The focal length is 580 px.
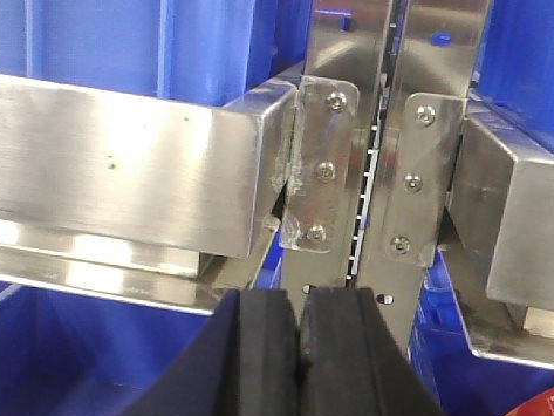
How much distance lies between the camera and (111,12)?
0.293 m

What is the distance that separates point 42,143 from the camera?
0.870ft

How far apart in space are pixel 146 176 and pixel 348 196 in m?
0.160

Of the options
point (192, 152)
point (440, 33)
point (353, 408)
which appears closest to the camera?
point (353, 408)

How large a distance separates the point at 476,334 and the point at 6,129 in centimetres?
25.3

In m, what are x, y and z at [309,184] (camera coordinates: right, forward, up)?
(0.022, 0.392, 0.016)

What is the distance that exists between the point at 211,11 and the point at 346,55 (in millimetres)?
104

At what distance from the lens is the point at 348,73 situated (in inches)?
14.26

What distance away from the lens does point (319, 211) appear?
0.402m

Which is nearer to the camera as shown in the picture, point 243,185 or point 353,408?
point 353,408

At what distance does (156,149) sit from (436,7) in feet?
0.658

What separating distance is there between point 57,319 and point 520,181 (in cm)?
82.5

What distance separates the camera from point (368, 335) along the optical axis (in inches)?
3.67

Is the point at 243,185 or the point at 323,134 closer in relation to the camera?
the point at 243,185

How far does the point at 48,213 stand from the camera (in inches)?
10.85

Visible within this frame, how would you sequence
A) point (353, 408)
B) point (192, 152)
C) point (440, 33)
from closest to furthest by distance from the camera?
point (353, 408), point (192, 152), point (440, 33)

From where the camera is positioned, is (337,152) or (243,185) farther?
(337,152)

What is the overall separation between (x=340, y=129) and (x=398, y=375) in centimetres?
30.1

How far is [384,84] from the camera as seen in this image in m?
0.367

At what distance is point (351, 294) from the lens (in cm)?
10.4

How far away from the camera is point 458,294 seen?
0.352m

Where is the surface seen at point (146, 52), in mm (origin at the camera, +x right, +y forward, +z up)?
(-68, 296, 81)

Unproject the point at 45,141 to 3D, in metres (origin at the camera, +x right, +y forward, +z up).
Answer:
(-0.106, 0.265, 0.031)
